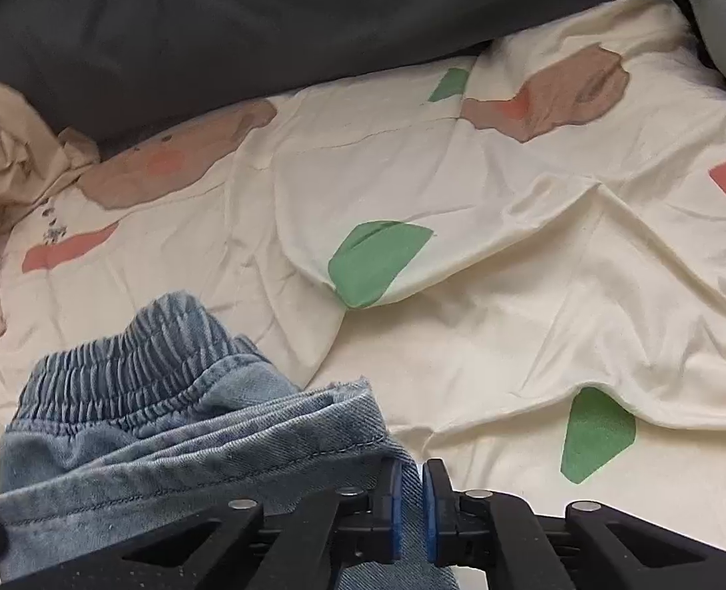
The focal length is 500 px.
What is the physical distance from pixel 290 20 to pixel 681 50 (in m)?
0.340

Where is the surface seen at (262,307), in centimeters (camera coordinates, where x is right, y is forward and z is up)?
(-6.1, 29.7, -0.7)

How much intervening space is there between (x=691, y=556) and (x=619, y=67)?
1.258 feet

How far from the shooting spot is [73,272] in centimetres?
35.7

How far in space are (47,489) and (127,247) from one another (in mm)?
237

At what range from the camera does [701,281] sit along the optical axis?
0.248 m

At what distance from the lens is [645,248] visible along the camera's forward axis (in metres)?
0.268

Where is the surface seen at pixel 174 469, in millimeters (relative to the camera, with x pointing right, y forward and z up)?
(-65, 152, -57)

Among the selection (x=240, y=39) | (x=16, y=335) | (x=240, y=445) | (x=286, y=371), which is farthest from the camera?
(x=240, y=39)

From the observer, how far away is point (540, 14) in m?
0.365

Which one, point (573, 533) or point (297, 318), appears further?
point (297, 318)

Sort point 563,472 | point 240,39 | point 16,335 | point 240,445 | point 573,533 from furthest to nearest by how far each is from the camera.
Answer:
point 240,39 > point 16,335 > point 563,472 > point 240,445 > point 573,533

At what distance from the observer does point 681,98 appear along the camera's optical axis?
0.295 meters

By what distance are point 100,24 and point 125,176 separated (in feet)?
0.498

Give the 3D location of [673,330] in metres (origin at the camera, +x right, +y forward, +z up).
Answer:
(0.176, 0.243, -0.016)

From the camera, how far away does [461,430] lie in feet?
0.776

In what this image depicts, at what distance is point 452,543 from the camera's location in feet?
0.290

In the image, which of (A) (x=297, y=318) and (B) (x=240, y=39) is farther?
(B) (x=240, y=39)

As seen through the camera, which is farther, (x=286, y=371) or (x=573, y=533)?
(x=286, y=371)

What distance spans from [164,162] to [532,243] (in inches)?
12.71

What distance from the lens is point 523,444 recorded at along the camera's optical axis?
234 millimetres

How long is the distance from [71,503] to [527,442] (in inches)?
8.45

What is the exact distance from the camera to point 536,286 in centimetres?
28.1
